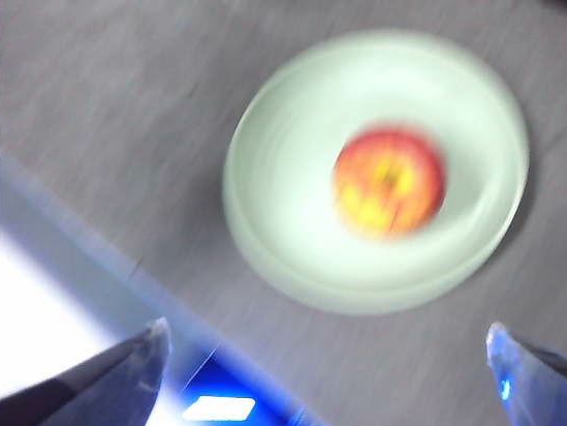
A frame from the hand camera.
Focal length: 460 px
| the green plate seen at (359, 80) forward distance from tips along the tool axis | 25.0 cm |
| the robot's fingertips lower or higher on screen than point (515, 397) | higher |
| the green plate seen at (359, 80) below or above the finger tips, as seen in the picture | above |
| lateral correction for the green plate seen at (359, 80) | right |
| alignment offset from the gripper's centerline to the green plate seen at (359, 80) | 2.1 cm to the right, 6.2 cm up |
